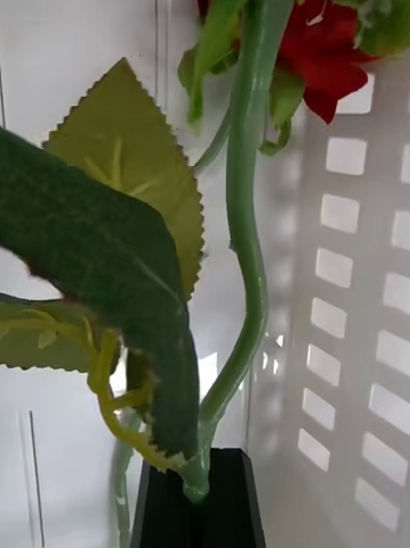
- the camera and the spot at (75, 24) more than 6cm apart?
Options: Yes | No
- Yes
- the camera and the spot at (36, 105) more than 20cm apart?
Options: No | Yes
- No
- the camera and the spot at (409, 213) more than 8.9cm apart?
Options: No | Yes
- Yes
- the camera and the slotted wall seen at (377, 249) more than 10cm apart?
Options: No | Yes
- Yes
